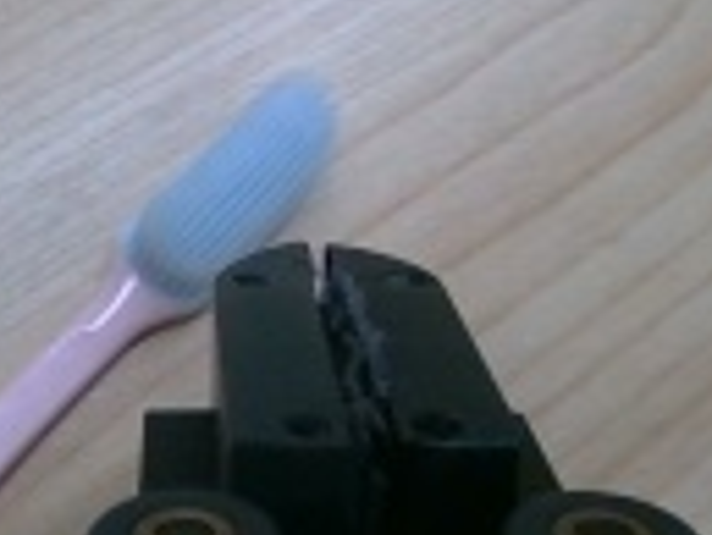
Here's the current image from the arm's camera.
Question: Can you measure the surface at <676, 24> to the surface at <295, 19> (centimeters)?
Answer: 5.0 cm

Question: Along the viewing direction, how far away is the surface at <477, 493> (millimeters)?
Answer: 80 mm

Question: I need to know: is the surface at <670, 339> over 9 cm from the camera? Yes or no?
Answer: Yes

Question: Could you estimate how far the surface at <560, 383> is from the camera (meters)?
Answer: 0.144 m

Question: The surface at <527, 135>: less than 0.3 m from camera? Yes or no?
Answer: Yes

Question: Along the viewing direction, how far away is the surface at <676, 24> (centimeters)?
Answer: 15.9 cm

